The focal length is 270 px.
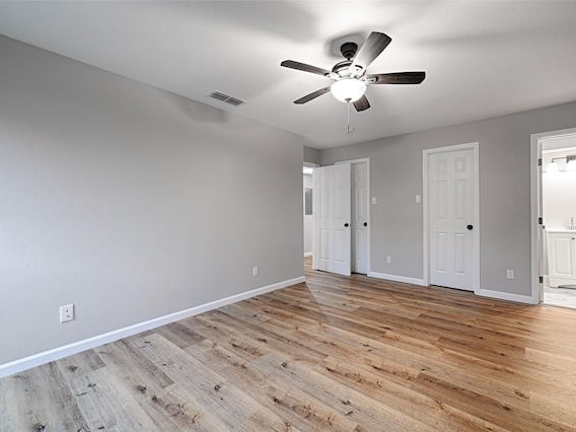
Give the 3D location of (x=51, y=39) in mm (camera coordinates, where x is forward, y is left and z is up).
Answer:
(2109, 1783, 1339)

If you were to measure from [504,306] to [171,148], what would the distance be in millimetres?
4419

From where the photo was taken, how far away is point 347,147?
516cm

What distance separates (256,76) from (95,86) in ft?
4.70

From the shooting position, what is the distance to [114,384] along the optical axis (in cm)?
193

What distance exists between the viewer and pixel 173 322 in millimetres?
2953

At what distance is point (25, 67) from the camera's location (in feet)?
7.13

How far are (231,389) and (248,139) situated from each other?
296 cm

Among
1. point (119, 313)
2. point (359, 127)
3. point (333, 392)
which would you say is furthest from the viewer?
point (359, 127)

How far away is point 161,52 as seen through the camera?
224 centimetres

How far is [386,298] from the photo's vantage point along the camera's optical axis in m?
3.63

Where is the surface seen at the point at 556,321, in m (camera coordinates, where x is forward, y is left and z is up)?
(2.74, -2.91, -1.15)

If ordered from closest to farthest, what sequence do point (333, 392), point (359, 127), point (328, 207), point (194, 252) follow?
point (333, 392), point (194, 252), point (359, 127), point (328, 207)

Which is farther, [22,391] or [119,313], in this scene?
[119,313]

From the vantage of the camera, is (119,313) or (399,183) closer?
(119,313)

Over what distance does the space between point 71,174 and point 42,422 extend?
177 cm

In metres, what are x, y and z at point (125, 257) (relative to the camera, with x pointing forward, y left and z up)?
(2.66, 1.56, -0.40)

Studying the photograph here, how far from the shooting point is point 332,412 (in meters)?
1.59

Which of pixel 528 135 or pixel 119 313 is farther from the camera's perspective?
pixel 528 135

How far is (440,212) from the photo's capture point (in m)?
4.12

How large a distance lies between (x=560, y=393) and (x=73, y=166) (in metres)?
4.02

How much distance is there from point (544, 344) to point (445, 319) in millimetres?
808

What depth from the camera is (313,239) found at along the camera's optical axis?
556 cm
